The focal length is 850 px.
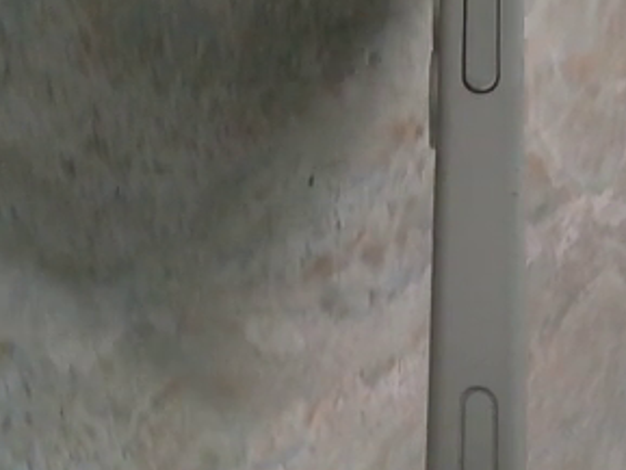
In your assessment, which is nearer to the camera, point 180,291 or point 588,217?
point 180,291

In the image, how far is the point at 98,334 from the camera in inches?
4.63

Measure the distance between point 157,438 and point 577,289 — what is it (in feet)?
0.629

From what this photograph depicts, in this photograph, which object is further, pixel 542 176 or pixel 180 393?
pixel 542 176

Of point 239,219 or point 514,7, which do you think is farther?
point 239,219

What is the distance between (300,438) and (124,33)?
84mm

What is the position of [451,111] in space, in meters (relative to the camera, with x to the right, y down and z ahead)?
(0.013, -0.011, 0.077)

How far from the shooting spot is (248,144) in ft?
0.436

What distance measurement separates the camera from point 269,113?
13.6 cm

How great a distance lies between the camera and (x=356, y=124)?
15.4 centimetres

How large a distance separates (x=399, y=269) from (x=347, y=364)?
0.024 m

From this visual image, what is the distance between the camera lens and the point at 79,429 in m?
0.118

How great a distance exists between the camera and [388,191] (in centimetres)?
16.9

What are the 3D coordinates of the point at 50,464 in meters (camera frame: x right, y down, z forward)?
(-0.034, 0.030, 0.116)

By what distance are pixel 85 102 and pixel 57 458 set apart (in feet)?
0.152

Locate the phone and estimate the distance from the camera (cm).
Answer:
(475, 286), 7.2 cm

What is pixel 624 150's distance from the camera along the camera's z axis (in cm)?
29.2

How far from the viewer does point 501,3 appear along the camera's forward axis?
8.1 cm
